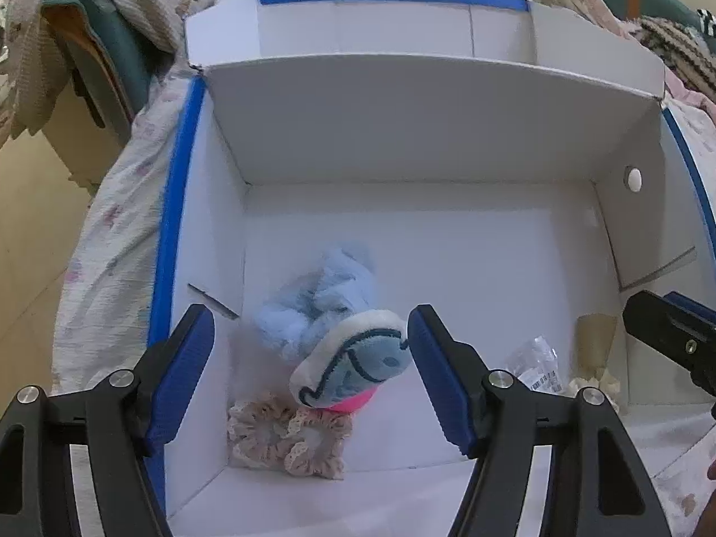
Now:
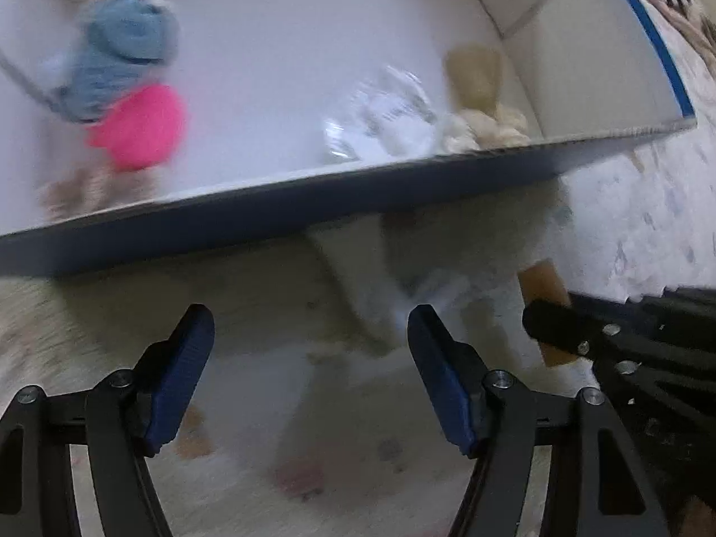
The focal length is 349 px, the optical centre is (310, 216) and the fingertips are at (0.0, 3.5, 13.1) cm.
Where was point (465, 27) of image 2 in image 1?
[595, 288]
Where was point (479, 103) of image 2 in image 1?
[593, 370]
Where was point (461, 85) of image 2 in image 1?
[583, 350]
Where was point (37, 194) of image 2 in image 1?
[229, 410]
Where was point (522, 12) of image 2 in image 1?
[643, 275]
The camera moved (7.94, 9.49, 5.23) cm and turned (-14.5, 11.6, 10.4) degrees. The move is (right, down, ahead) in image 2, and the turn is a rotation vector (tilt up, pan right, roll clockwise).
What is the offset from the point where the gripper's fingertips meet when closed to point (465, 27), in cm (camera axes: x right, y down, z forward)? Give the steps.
Same point in image 1: (595, 288)
Lens distortion: too large to triangulate
Estimated depth ~ 21.2 cm
Right of the camera ~ 11.5 cm
Down from the camera ~ -14.0 cm
From the fingertips = (right, down, depth) - fingertips = (11.5, -14.0, 21.2) - (0.0, 3.5, 13.1) = (11.5, -17.5, 8.1) cm
If I closed now, would that point be between the fingertips? no
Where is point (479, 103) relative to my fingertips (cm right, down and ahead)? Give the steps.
Same point in image 1: (593, 370)
Lens distortion: too large to triangulate
Estimated depth ~ 18.8 cm
Right of the camera ~ 10.4 cm
Down from the camera ~ -7.0 cm
From the fingertips = (right, down, depth) - fingertips = (10.4, -7.0, 18.8) - (0.0, 3.5, 13.1) = (10.4, -10.5, 5.7) cm
If I closed now, would that point be between the fingertips? no
